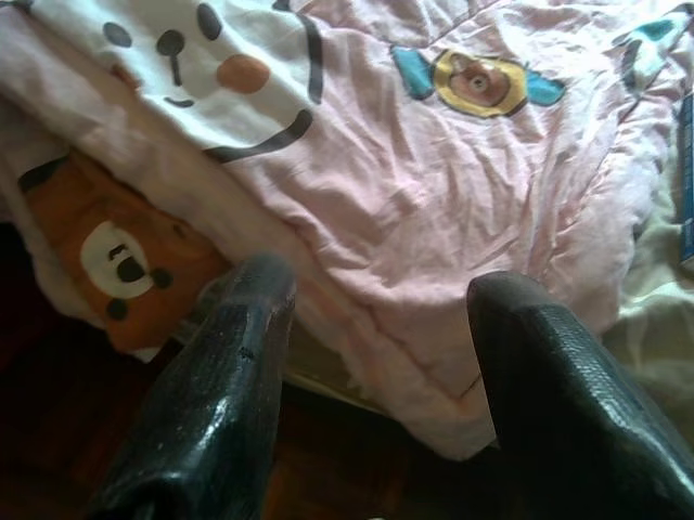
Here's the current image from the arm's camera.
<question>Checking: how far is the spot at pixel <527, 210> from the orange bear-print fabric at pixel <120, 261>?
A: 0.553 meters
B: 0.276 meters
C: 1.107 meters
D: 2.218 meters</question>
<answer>B</answer>
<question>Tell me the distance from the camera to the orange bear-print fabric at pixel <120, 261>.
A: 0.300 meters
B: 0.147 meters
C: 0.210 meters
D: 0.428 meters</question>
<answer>A</answer>
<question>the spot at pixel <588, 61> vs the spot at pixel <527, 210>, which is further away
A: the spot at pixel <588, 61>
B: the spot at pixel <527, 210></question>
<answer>A</answer>
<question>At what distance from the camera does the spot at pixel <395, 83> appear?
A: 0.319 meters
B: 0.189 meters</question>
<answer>A</answer>
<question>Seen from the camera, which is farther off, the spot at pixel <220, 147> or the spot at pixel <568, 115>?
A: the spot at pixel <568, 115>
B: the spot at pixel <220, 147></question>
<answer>A</answer>
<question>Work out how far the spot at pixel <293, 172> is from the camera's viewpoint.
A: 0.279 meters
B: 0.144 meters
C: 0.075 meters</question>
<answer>A</answer>
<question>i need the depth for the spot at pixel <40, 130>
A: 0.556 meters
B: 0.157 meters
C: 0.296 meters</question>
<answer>C</answer>
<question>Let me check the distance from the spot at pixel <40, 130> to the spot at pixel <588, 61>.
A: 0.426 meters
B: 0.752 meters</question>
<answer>A</answer>
